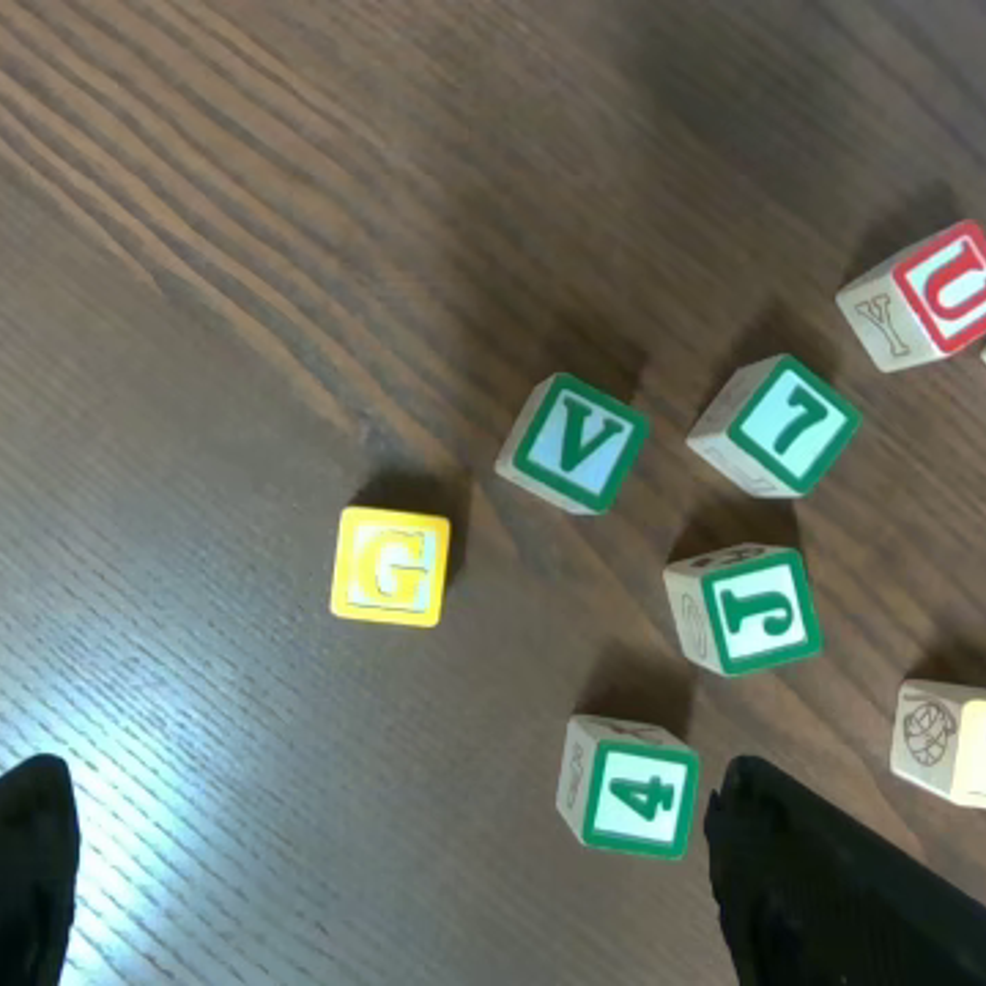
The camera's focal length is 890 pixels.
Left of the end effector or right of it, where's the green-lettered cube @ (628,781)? To grasp the green-lettered cube @ (628,781), the jaws have to slide right.
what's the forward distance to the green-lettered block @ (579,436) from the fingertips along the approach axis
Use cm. The remaining forward travel before the fingers are even with the green-lettered block @ (579,436) is 15.8 centimeters.
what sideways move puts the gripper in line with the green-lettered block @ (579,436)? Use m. With respect to the gripper tips, the lateral displacement of the green-lettered block @ (579,436) is 0.054 meters to the right.
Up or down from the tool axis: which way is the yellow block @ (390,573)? For pointing at the yellow block @ (390,573), the required vertical shift in the gripper's own frame is down.
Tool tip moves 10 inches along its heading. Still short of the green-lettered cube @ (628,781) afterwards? No
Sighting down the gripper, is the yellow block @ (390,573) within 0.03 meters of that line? No
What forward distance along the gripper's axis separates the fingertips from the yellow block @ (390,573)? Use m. In the gripper's forward direction, the gap from the tips to the yellow block @ (390,573) measures 0.138 meters.
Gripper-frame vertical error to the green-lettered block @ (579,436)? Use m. The up/down move of the end effector in its own frame that lines it up with the green-lettered block @ (579,436) is 0.022 meters down.
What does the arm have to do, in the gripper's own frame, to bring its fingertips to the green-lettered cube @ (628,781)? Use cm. Using the gripper's own axes, the move from the fingertips to the green-lettered cube @ (628,781) is 6.8 centimeters to the right, 10.8 centimeters down and 11.5 centimeters forward.
